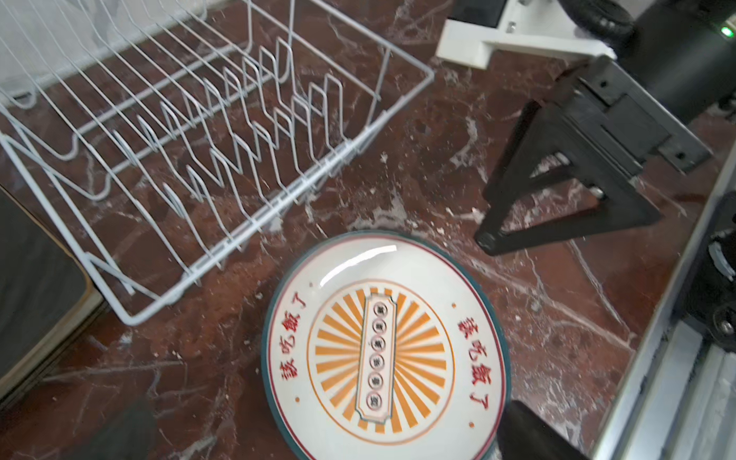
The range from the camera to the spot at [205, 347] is 0.310 m.
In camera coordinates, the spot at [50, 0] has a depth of 0.411 m.
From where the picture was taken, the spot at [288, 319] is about 0.312 m away.
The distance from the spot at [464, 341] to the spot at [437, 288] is 0.049 m.
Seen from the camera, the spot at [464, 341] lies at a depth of 0.330 m.
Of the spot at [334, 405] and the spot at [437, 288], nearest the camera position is the spot at [334, 405].
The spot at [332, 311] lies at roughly 0.330 m from the camera.
